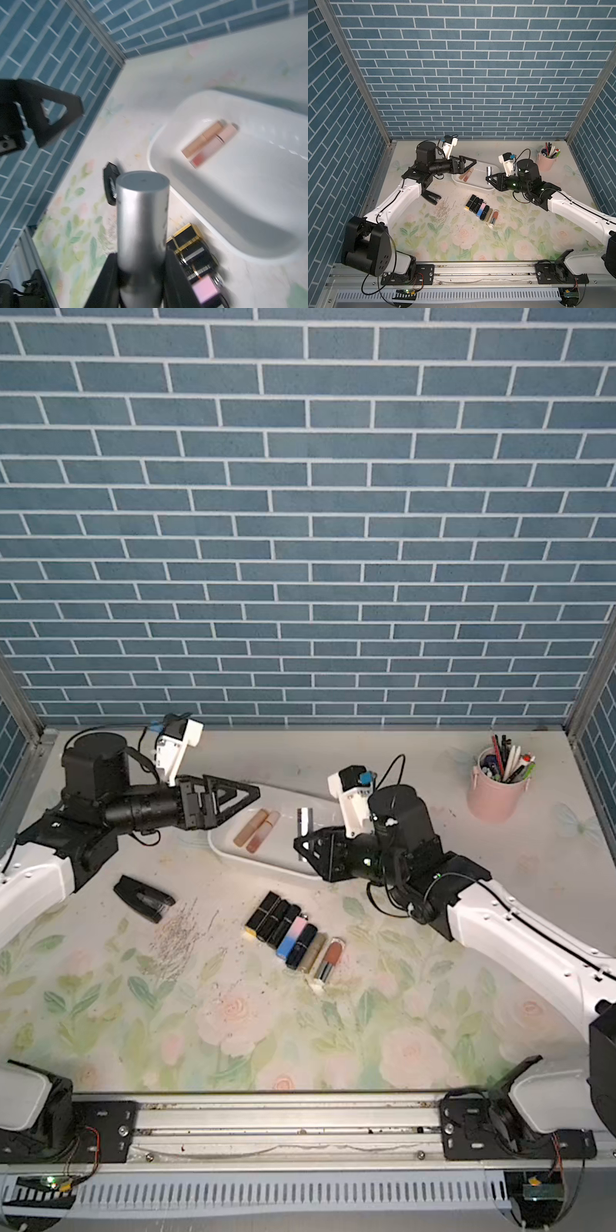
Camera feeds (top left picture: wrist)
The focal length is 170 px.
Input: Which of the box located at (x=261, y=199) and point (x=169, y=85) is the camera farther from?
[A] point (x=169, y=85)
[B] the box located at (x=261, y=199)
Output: A
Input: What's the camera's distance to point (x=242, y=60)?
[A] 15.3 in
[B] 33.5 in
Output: A
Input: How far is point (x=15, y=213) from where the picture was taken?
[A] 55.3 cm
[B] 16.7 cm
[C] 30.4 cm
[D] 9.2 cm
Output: A
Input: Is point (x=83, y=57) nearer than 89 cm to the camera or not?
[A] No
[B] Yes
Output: B
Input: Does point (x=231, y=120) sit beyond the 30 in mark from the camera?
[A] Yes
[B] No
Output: B
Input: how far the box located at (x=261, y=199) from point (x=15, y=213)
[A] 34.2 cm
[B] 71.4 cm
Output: B
